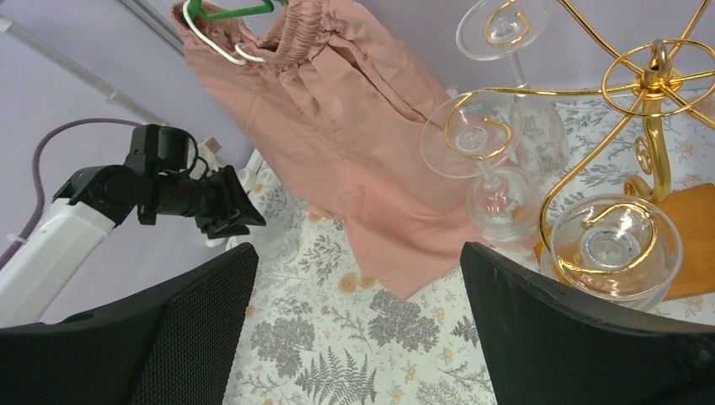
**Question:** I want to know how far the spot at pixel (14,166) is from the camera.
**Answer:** Roughly 23.1 inches.

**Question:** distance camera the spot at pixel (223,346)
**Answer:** Maybe 4.6 inches.

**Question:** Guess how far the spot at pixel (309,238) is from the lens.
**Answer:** That's 29.4 inches.

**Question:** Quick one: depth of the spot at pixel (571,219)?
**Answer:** It's about 7.9 inches away.

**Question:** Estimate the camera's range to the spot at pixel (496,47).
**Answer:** Roughly 10.7 inches from the viewpoint.

